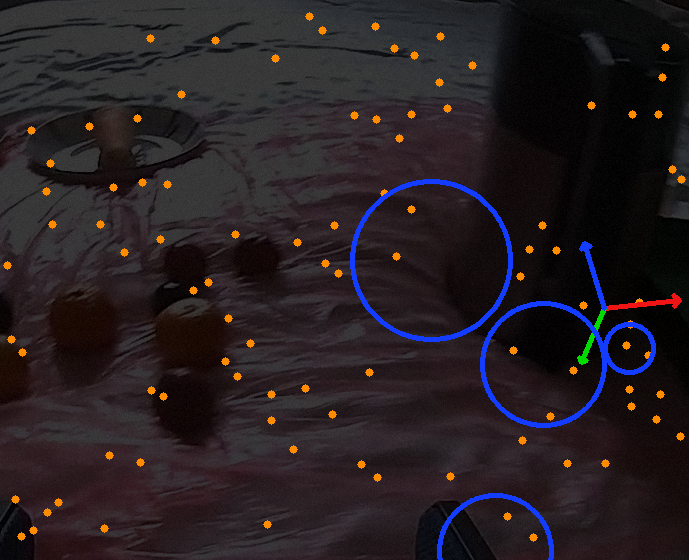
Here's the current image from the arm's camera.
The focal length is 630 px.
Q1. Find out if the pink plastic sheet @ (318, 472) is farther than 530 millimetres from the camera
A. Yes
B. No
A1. B

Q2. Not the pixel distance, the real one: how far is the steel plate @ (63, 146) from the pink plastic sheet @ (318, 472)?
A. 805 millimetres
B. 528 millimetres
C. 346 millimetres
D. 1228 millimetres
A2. B

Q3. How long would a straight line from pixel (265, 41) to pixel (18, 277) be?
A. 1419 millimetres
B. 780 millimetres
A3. B

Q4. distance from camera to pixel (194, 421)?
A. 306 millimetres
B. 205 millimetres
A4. A

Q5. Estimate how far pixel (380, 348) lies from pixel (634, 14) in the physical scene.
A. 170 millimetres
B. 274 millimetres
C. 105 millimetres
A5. B

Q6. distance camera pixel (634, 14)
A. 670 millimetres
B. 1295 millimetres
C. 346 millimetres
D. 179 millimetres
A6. C

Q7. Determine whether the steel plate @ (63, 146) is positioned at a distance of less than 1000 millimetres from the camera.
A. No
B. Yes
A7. B

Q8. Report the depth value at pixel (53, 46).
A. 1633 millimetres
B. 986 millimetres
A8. B

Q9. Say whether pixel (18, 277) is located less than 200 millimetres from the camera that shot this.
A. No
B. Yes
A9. A

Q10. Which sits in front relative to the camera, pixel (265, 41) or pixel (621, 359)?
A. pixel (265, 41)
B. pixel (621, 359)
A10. B

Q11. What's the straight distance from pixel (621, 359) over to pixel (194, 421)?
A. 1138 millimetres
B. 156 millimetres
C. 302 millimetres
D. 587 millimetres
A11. C

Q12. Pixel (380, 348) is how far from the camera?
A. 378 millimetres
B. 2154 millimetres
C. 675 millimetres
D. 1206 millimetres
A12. A

